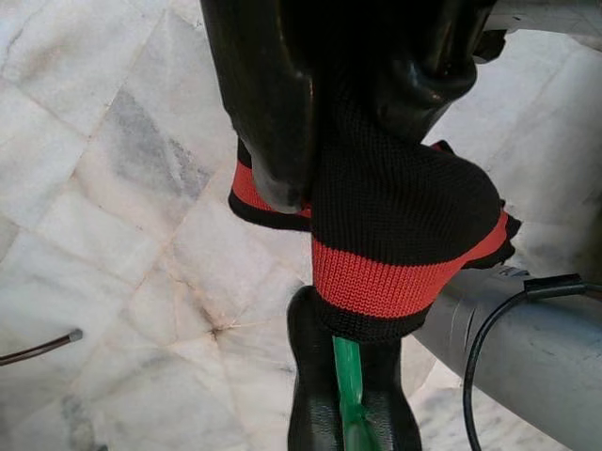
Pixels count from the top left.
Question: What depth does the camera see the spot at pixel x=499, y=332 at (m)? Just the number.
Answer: 0.253

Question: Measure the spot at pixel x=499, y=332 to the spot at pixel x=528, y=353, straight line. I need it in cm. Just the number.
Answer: 2.4

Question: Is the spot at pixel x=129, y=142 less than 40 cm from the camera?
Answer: No

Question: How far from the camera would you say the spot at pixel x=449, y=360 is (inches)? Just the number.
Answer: 11.6

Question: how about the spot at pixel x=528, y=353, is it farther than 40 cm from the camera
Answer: No

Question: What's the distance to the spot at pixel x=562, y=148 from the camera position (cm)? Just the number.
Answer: 81.4

